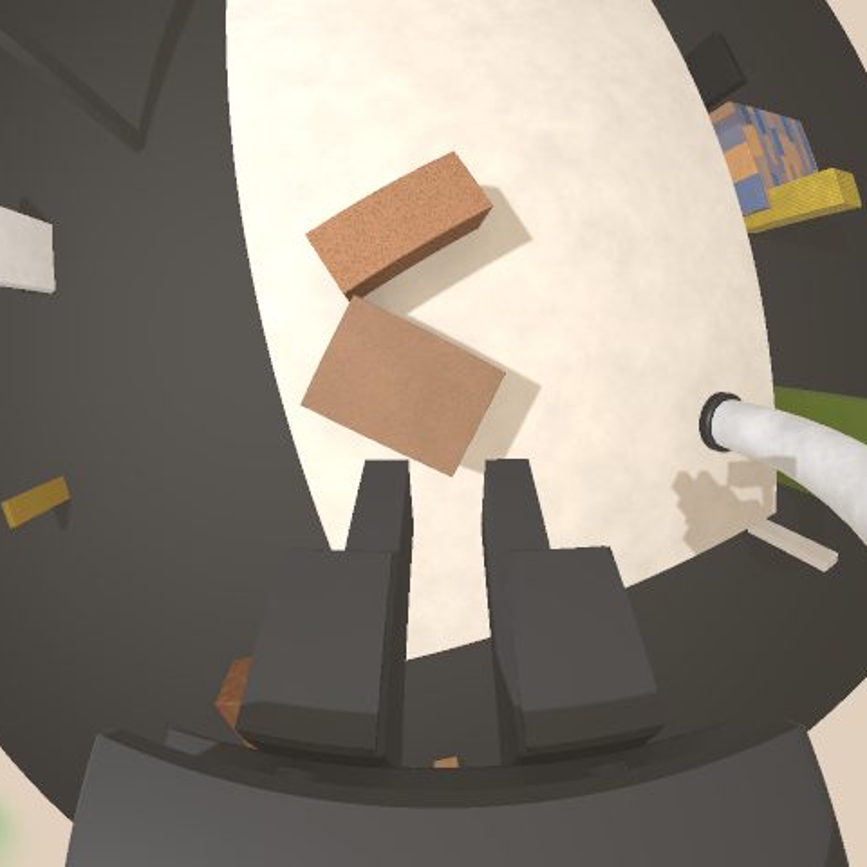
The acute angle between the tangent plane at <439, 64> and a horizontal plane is 0 degrees.
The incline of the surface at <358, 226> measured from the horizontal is 0 degrees.
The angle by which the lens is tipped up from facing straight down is 11 degrees.
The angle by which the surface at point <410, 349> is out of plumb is 90 degrees.
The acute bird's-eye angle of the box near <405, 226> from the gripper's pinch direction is 33 degrees.
